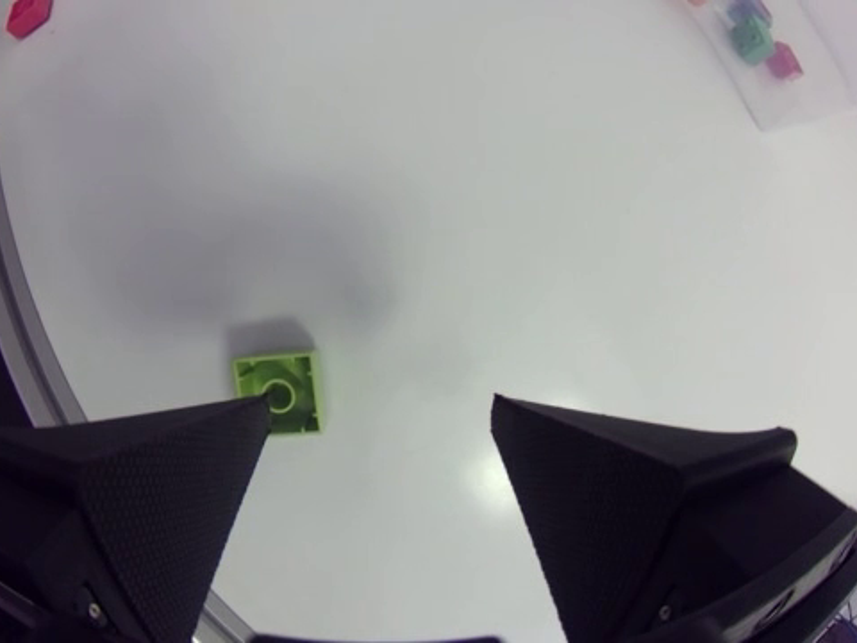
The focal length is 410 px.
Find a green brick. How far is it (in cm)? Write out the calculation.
Position in the image: (277, 388)
Endpoints: (273, 355), (280, 434)
Apparent span = √((280 − 273)² + (434 − 355)²) = 79 px
Physical span ≈ 3.1 cm
Distance from the camera = focal length × physical span / apparent span = 410 × 3.1 / 79 = 16.1 cm
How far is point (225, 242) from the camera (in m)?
0.167
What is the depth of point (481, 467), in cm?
17.1
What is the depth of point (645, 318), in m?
0.175
